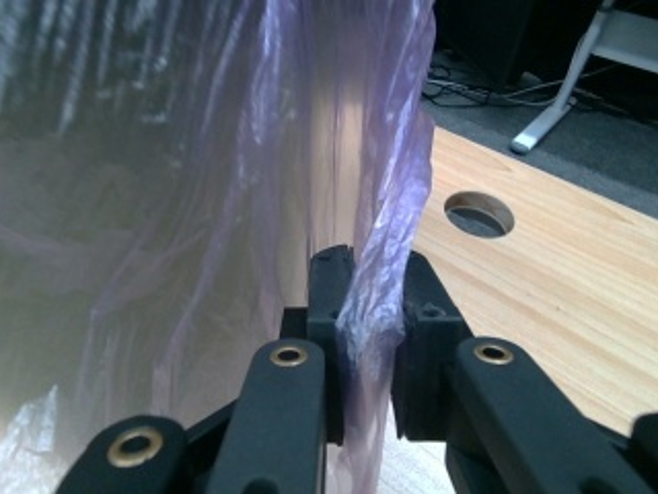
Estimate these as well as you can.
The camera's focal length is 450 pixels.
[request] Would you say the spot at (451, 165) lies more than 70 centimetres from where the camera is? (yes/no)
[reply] No.
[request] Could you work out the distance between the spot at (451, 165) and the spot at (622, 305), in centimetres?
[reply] 15.6 centimetres.
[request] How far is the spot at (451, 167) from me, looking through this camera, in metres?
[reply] 0.357 metres.
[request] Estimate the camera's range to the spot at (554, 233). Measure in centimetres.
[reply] 31.1 centimetres.
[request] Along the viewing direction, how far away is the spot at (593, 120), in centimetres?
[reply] 172.3 centimetres.
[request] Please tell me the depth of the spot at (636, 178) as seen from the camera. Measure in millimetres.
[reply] 1481 millimetres.
